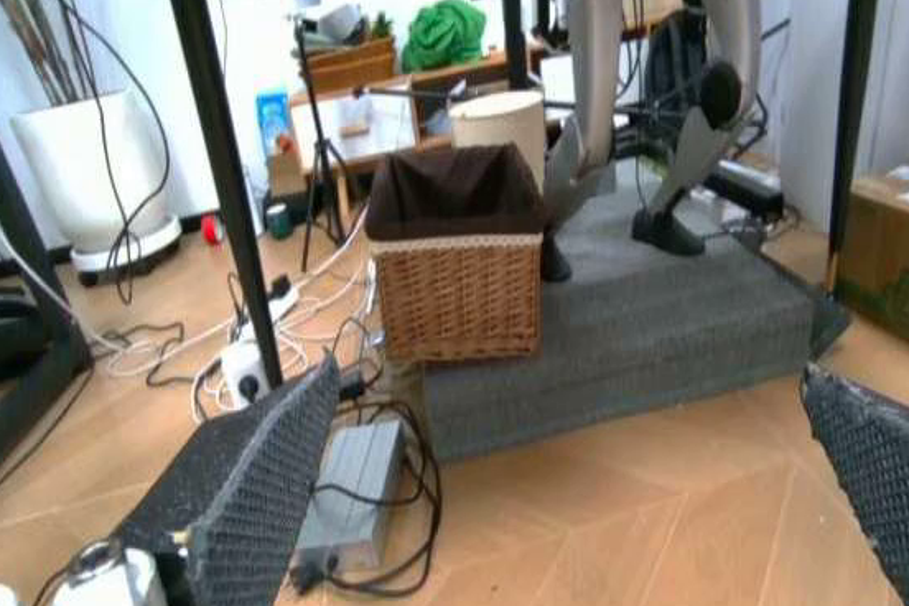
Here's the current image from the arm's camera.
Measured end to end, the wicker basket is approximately 45.9 cm.
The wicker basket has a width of 29.1 cm.
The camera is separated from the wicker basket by 93.0 cm.
